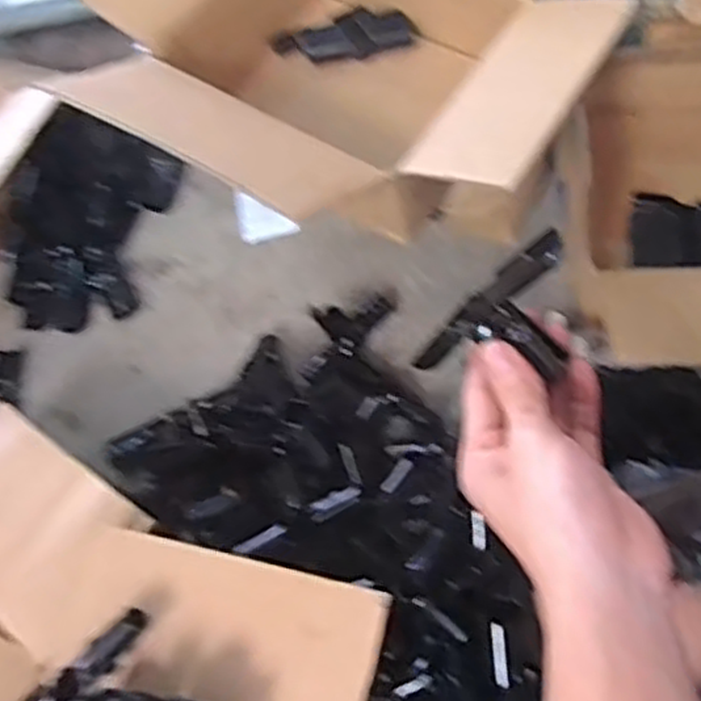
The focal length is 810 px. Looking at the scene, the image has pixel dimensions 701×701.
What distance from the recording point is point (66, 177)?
1.08 meters

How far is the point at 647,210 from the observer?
2.952 feet

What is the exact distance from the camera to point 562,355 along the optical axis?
0.42m

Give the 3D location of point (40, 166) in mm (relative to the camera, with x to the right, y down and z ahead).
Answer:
(-368, -230, 1063)

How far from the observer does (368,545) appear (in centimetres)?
78.5

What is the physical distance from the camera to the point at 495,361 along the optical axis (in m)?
0.40

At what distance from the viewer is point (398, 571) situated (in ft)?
2.49

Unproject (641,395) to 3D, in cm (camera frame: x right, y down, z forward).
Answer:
(32.7, 5.1, 87.2)

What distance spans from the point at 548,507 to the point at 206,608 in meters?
0.44

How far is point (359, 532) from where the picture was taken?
0.80 m

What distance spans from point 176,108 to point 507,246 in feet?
1.43

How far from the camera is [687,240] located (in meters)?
0.86

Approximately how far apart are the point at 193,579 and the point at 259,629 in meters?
0.07

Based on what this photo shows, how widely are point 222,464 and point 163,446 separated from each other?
0.07 metres

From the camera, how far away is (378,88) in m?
0.98

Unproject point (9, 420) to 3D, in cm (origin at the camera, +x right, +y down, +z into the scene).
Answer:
(-31.9, 6.3, 87.2)

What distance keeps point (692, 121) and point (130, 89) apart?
2.120 ft
